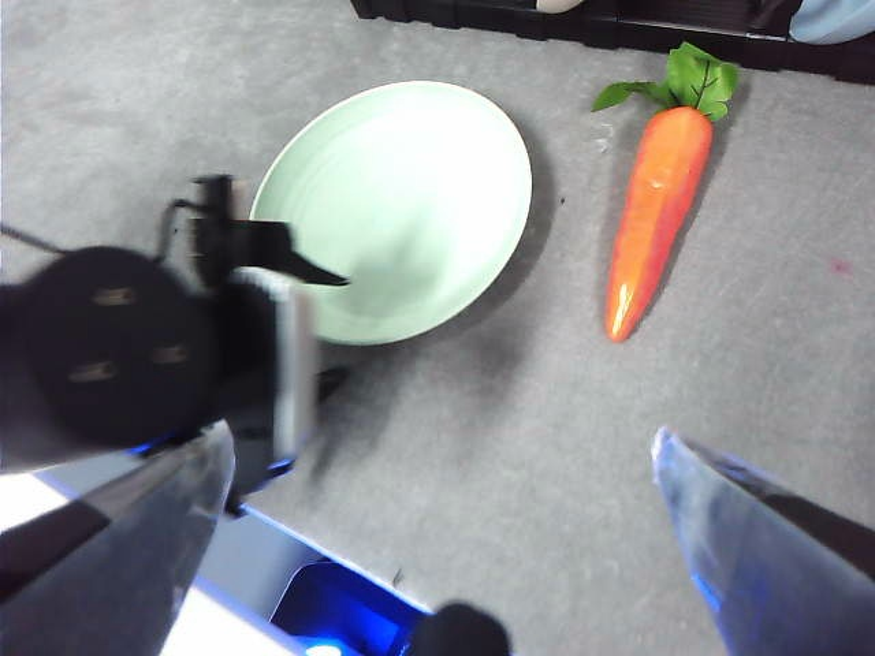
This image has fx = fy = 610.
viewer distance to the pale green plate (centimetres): 43.0
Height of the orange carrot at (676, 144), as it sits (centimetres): 3.9
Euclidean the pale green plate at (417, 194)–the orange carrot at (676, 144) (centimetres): 17.1
